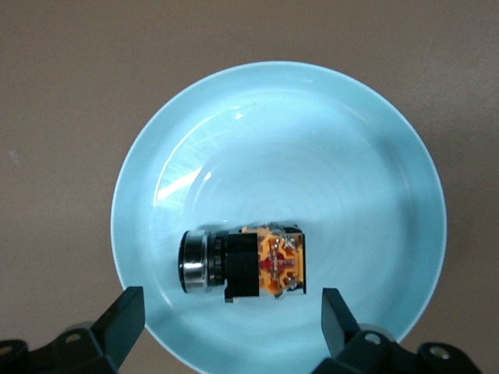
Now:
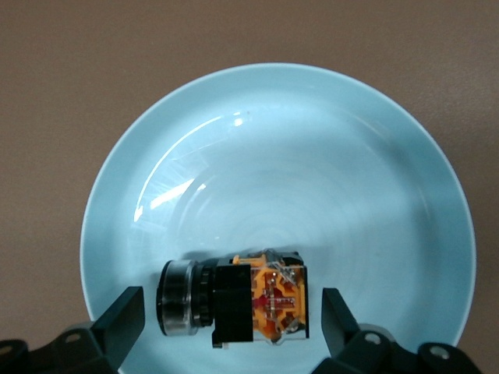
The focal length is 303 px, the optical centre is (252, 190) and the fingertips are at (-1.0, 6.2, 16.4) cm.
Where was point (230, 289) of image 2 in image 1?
[240, 253]
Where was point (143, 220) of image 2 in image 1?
[163, 197]
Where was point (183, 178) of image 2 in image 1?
[198, 160]
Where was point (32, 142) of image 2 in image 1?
[64, 129]
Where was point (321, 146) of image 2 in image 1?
[319, 134]
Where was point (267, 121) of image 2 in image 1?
[272, 112]
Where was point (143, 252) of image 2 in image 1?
[163, 224]
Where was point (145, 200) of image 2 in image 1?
[164, 180]
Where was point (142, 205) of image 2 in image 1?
[161, 184]
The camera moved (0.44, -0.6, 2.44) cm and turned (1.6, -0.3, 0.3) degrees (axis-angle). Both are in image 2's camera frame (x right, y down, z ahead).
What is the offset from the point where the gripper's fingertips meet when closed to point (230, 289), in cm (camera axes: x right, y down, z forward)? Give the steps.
In image 1: (240, 253)
Lens distortion: small
Without the rotation = (240, 253) rotated by (-1.6, 0.3, -0.3) degrees = (242, 262)
Disparity in y = 262 - 289 = -27 px
Pixels from centre = 262 - 190 = 72 px
Depth = (focal length * move down - pixels from centre * move ahead) / disparity = (303 * (-0.6) - 72 * 2.44) / (-27) = (-181.8 - 175.68) / (-27) = -357.48 / (-27) = 13.2 cm
Right of the camera = (x - centre x) * depth / focal length = (230 - 252) * 13.2 / 303 = -1.0 cm
Down from the camera = (y - centre y) * depth / focal length = (289 - 190) * 13.2 / 303 = 4.3 cm
Offset = (right, down, depth) - fingertips = (-1.0, 4.3, 13.2) - (-1.0, 6.2, 16.4) = (0.0, -1.9, -3.2) cm
Between the fingers? no
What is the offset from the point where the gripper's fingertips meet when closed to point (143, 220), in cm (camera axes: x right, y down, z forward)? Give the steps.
In image 1: (163, 197)
Lens distortion: small
Without the rotation = (163, 197) rotated by (-1.6, 0.3, -0.3) degrees = (165, 206)
Disparity in x = 165 - 143 = 22 px
Pixels from centre = 165 - 252 = -87 px
Depth = (focal length * move right - pixels from centre * move ahead) / disparity = (303 * 0.44 - (-87) * 2.44) / 22 = (133.32 - (-212.28)) / 22 = 345.6 / 22 = 15.7 cm
Right of the camera = (x - centre x) * depth / focal length = (143 - 252) * 15.7 / 303 = -5.6 cm
Down from the camera = (y - centre y) * depth / focal length = (220 - 190) * 15.7 / 303 = 1.6 cm
Offset = (right, down, depth) - fingertips = (-5.6, 1.6, 15.7) - (-1.0, 6.2, 16.4) = (-4.6, -4.6, -0.7) cm
Between the fingers? no
